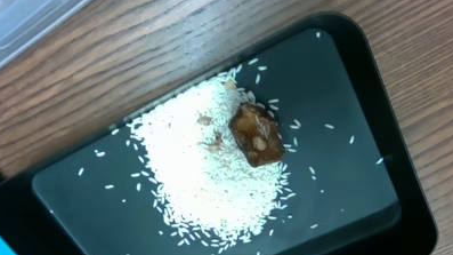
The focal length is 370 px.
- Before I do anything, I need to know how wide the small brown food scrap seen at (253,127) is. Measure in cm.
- 3 centimeters
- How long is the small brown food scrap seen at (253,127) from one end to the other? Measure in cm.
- 4 centimeters
